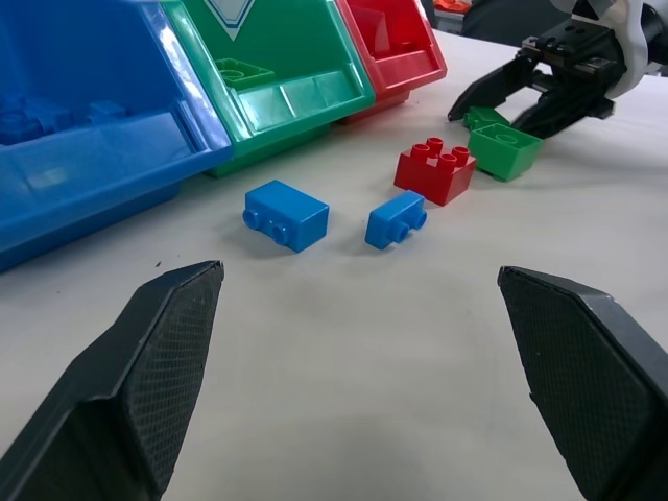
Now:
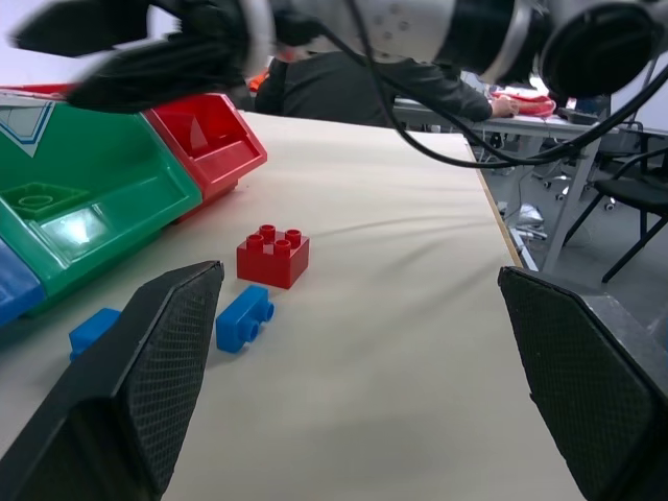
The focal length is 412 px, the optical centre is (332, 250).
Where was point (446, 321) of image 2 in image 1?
[613, 279]
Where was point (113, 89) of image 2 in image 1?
out of view
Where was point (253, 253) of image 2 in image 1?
[415, 161]
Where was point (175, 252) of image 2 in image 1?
[340, 149]
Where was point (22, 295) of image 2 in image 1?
[217, 151]
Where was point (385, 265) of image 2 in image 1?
[554, 206]
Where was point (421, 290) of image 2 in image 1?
[590, 241]
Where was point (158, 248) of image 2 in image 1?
[324, 143]
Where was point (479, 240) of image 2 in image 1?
out of view
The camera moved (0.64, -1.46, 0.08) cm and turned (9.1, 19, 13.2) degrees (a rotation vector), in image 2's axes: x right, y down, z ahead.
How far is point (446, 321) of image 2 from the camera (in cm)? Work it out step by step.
In image 1: (613, 279)
Lens distortion: small
Corrected for the turn = (613, 279) rotated by (-9.1, -19, -13.2) degrees = (454, 294)
Disparity in y = 294 - 321 = -27 px
Pixels from centre = 294 - 250 = 44 px
Depth = (focal length × move down - pixels from centre × move ahead) / disparity = (412 × (-1.46) - 44 × 0.08) / (-27) = (-601.52 - 3.52) / (-27) = -605.04 / (-27) = 22.4 cm
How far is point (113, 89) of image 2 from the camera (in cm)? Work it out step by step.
In image 1: out of view, so can't triangulate
Depth by eye ≈ 18.8 cm
